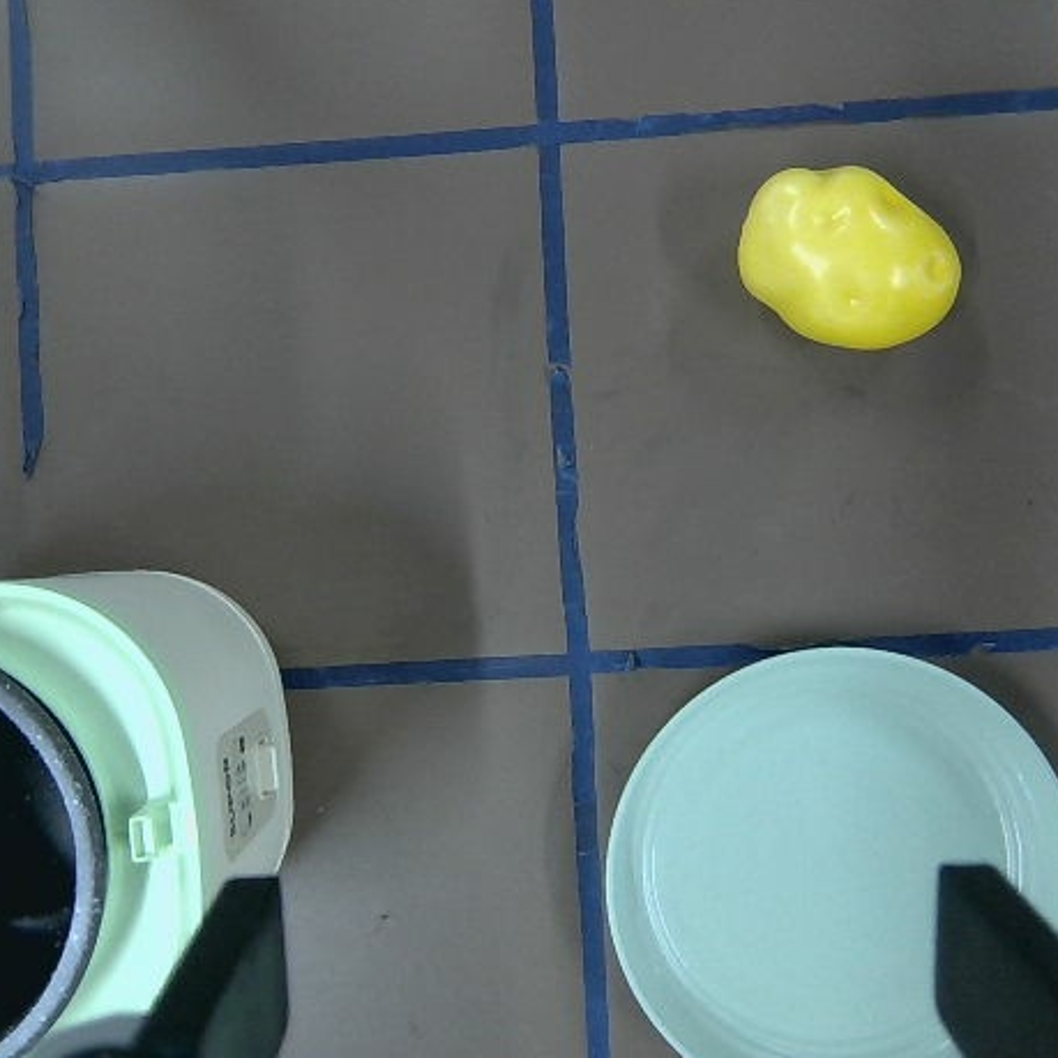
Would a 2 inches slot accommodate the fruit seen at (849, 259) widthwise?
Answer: Nope
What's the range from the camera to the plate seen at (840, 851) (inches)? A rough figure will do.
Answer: Roughly 18 inches
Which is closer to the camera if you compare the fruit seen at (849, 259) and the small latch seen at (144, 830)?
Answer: The small latch
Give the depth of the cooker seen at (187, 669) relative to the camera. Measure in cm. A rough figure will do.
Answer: Roughly 35 centimeters
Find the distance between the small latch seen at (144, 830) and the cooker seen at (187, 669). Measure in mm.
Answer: Roughly 60 millimeters
